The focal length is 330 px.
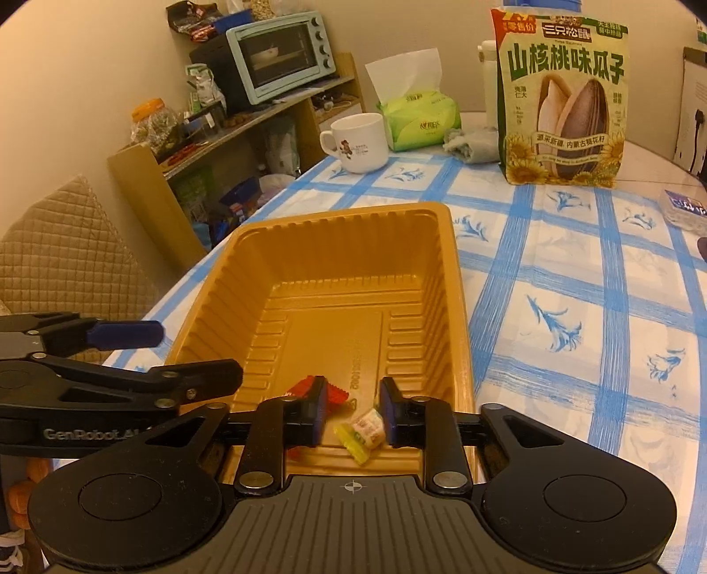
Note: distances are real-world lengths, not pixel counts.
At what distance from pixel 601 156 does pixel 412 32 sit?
922 mm

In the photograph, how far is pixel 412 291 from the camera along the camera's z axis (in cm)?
30.3

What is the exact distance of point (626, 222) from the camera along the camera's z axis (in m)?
0.30

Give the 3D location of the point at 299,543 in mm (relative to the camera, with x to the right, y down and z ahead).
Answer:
(-8, 37, 41)

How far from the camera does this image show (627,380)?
18.9 cm

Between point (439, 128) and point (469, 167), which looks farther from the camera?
point (439, 128)

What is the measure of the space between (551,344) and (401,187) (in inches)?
11.98

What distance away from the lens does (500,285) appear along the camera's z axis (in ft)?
0.93

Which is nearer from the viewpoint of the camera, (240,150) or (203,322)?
(203,322)

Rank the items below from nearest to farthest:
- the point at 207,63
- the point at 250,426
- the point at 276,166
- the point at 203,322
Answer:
the point at 250,426, the point at 203,322, the point at 207,63, the point at 276,166

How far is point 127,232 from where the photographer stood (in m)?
0.94

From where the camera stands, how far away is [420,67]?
1.478 ft

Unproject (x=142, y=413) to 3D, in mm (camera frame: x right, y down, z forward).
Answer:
(-74, 38, 95)

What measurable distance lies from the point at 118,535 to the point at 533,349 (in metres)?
0.27

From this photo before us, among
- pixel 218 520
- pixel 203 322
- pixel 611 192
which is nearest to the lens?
pixel 218 520

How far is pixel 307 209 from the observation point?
45.4 cm

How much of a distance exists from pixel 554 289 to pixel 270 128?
3.897ft

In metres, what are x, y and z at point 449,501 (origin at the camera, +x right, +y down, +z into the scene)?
(0.017, 0.035, 0.050)

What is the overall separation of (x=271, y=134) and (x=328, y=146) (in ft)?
2.52

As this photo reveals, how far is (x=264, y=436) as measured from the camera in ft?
0.24

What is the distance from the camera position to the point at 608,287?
250 mm

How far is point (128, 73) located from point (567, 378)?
1.35 metres

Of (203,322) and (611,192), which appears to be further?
(611,192)
